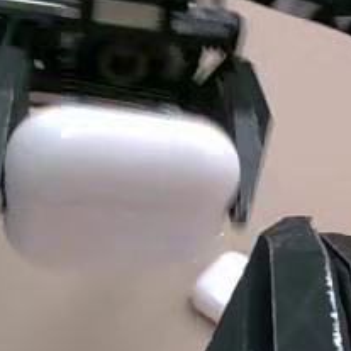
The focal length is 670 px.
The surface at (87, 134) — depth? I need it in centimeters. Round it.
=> 14 cm
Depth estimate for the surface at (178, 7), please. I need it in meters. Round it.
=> 0.20 m
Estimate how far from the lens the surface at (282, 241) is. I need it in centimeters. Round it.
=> 8 cm
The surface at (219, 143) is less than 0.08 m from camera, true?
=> No
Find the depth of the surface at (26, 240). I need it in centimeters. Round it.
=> 16 cm
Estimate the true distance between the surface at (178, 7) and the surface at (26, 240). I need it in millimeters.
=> 81 mm
